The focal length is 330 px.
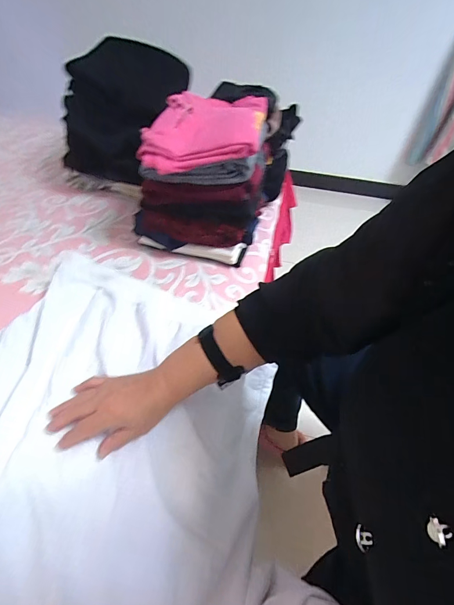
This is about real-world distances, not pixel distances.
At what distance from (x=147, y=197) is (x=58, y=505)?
0.483 metres

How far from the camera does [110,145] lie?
0.732 m

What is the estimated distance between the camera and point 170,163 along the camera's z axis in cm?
54.1

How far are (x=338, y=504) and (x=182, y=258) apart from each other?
0.490 metres

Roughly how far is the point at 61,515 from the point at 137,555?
3.66 inches

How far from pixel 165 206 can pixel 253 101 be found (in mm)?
284

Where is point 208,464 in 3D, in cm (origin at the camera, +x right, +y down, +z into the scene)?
(-2.4, 20.7, 42.0)

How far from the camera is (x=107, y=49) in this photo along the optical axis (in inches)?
28.34

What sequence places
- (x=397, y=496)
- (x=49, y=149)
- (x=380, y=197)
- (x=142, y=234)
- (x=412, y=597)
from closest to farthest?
(x=412, y=597)
(x=397, y=496)
(x=142, y=234)
(x=49, y=149)
(x=380, y=197)

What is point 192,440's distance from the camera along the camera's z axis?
428mm

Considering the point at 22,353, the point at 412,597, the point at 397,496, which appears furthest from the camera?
the point at 22,353

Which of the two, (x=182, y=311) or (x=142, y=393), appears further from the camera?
(x=182, y=311)

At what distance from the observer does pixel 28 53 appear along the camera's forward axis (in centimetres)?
119.7

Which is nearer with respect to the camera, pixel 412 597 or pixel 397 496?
pixel 412 597

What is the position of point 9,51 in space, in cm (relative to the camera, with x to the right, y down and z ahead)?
(-80.4, -92.6, 121.3)

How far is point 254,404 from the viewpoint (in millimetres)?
547

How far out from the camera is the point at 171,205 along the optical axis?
0.601 meters

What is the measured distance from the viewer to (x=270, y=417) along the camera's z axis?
0.787 metres

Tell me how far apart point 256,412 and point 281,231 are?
78.0cm

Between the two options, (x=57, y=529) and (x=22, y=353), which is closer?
(x=57, y=529)

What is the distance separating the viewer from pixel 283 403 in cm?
75.3

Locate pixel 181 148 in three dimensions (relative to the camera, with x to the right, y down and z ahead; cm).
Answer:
(-7.5, -25.4, 54.1)

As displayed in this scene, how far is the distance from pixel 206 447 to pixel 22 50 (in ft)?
4.987
